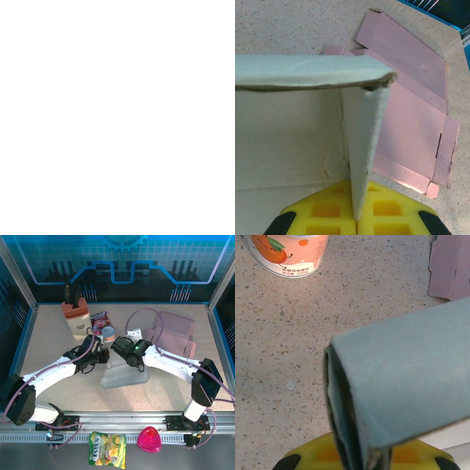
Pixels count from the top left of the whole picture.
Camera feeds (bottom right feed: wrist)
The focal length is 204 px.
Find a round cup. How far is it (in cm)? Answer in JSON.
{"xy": [287, 252], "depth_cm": 17.0}
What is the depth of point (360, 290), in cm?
23.6
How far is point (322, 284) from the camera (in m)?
0.219
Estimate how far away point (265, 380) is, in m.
0.183
